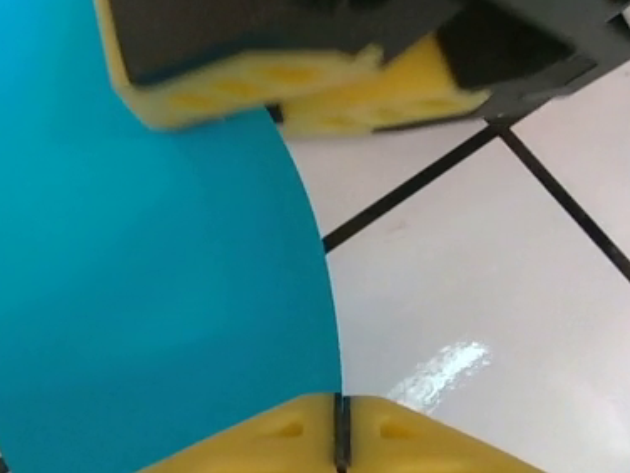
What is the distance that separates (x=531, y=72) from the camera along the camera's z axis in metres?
0.109

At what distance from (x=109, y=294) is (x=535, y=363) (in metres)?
0.098

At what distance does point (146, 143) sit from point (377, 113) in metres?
0.055

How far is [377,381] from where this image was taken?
0.509 ft

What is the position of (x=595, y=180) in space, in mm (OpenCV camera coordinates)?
(73, -15, 170)

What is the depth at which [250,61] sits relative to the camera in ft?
0.284

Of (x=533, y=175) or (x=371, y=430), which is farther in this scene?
(x=533, y=175)

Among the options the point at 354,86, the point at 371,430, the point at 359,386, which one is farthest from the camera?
the point at 359,386

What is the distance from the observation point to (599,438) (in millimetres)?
150

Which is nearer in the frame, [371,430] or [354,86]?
[371,430]

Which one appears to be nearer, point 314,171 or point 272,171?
point 272,171

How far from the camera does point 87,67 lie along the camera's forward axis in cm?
16.3

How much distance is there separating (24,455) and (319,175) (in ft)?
0.306

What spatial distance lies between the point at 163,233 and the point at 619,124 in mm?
122

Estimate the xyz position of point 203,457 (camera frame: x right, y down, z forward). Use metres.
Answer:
(-0.012, 0.024, 0.076)

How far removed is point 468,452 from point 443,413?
80 millimetres

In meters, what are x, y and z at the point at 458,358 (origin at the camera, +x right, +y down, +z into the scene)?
(0.034, 0.028, 0.156)

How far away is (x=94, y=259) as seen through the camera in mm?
152

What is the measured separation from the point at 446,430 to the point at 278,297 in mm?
56

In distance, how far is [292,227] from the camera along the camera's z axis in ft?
0.433

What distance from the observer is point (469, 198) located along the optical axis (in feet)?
0.553

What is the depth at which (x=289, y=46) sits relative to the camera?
0.082m

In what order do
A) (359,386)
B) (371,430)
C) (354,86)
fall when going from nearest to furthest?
(371,430) → (354,86) → (359,386)
